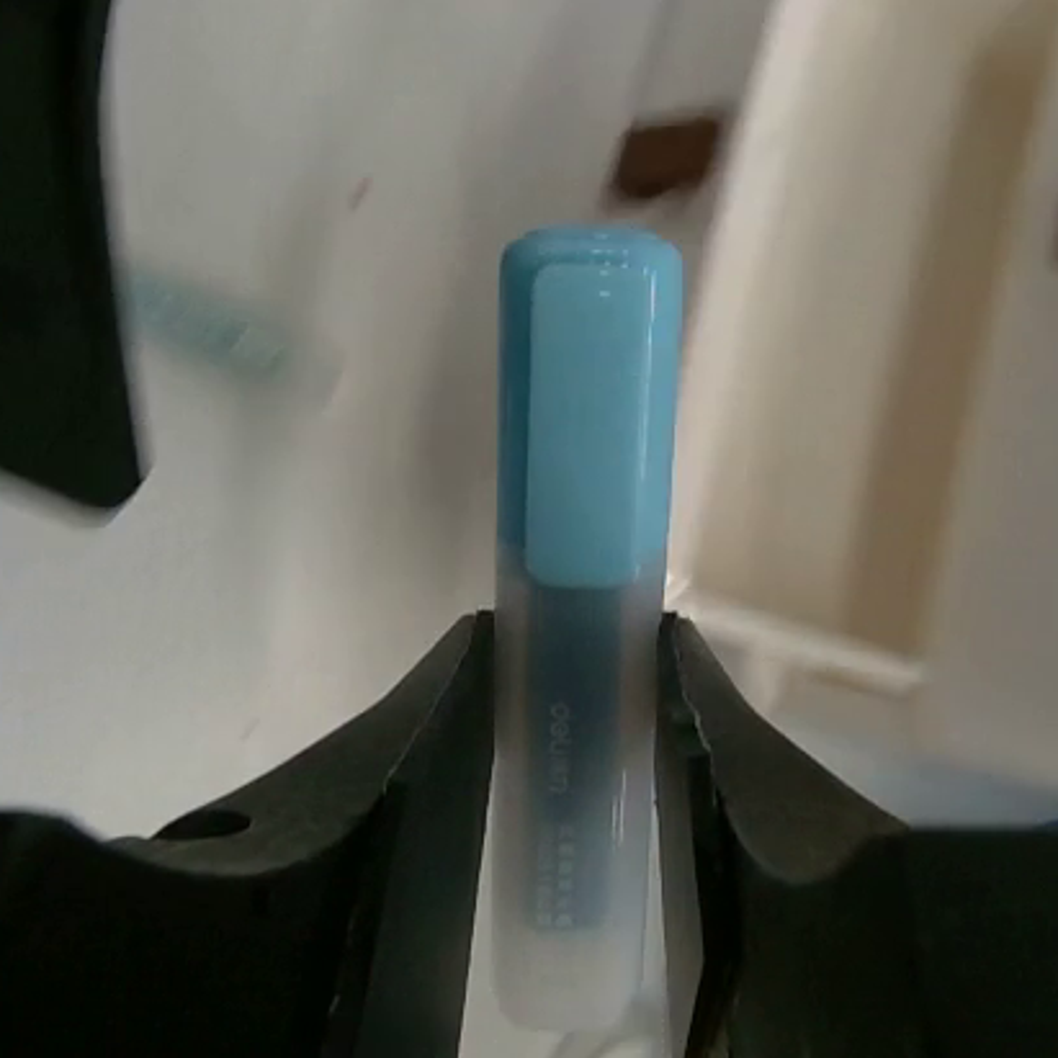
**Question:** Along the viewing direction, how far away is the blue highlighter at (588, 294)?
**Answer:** 121 millimetres

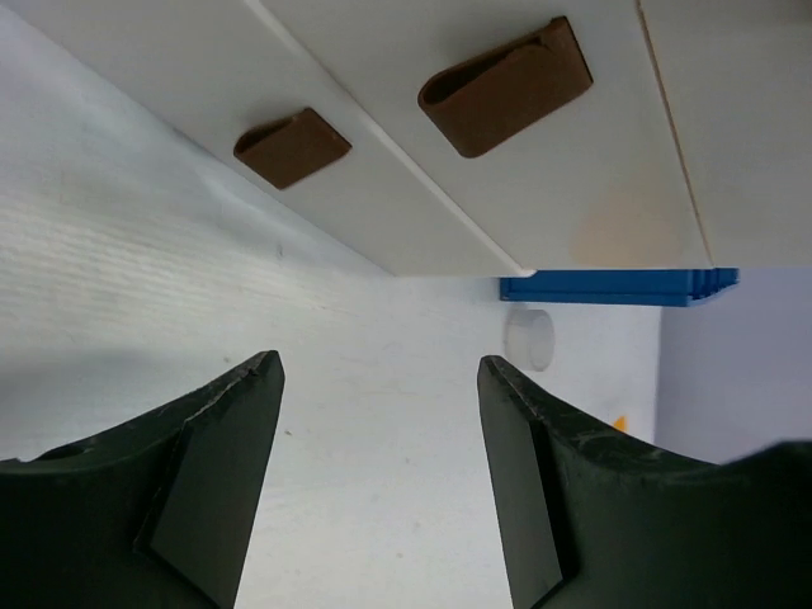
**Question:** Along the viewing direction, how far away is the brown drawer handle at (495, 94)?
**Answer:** 115 millimetres

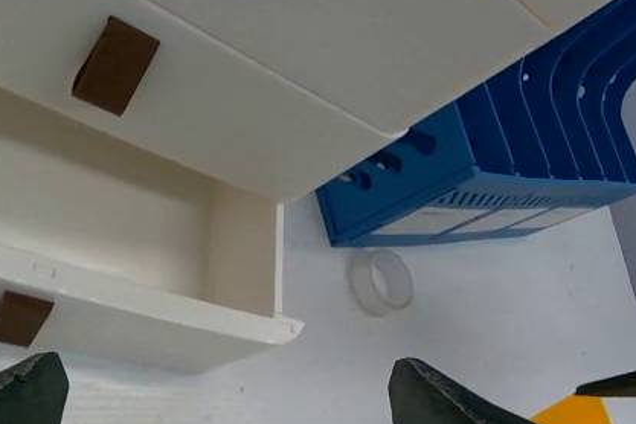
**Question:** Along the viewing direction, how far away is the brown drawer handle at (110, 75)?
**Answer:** 224 millimetres

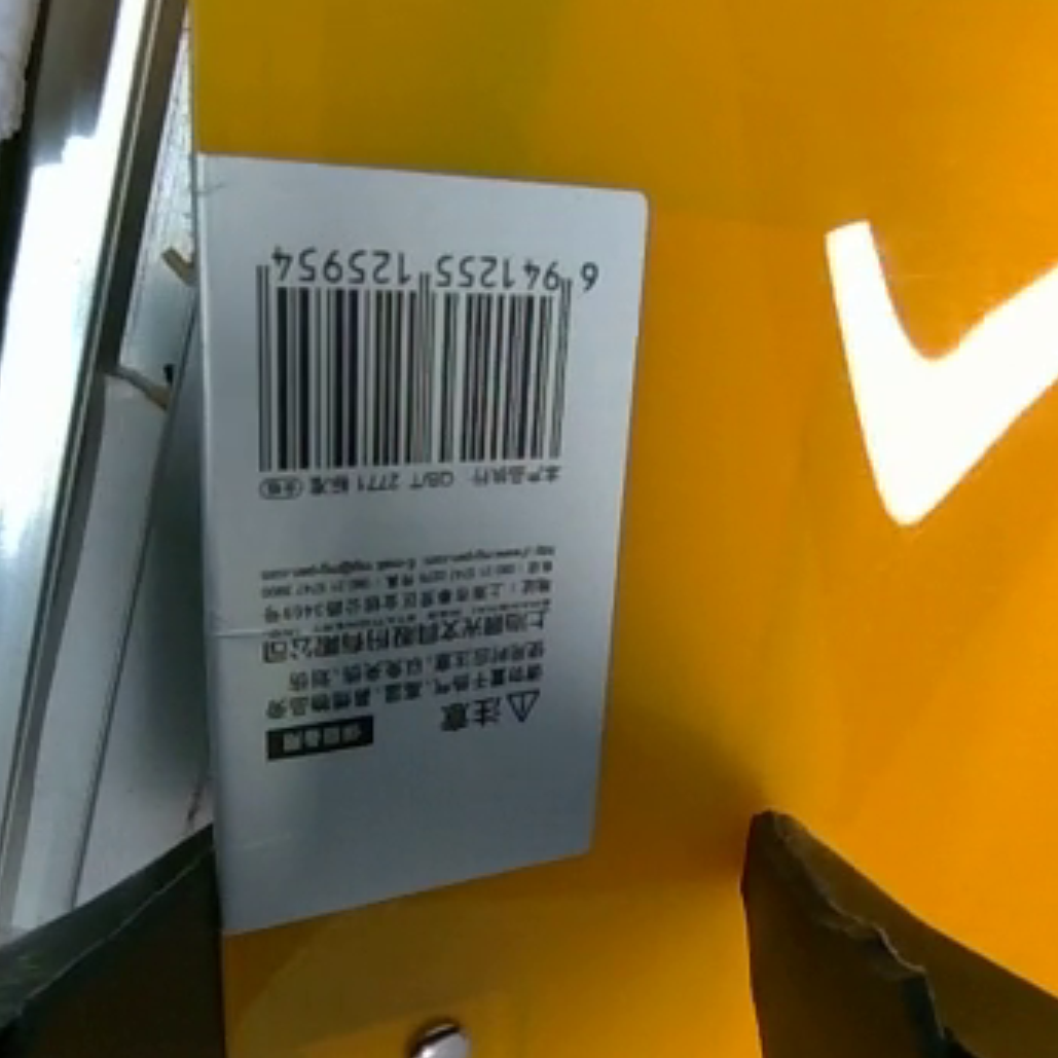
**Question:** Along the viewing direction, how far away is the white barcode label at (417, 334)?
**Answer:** 104 millimetres

